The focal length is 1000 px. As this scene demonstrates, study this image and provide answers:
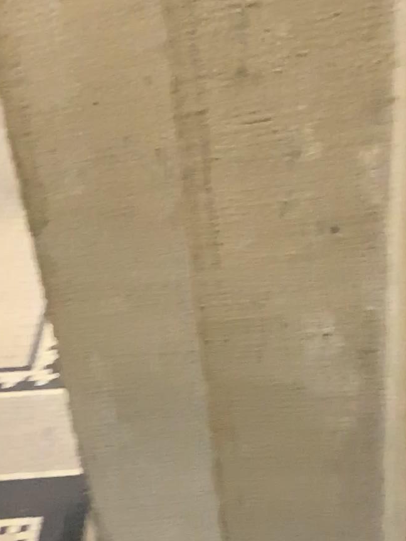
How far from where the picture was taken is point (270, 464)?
3.36 feet

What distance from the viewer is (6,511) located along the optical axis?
6.54 ft

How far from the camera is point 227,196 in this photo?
0.87m

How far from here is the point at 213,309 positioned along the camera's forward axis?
93 cm

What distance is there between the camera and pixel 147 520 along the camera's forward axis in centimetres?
128

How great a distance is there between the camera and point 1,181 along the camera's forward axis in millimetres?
3383

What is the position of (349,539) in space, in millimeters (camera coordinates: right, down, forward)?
(161, 295, 1077)

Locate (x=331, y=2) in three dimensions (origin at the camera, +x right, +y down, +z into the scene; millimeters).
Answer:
(99, -205, 788)

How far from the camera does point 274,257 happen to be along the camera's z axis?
0.90 meters

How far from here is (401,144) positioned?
72cm

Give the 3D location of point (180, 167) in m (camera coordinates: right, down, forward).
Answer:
(-0.02, -0.09, 0.87)

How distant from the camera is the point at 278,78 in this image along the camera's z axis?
821mm
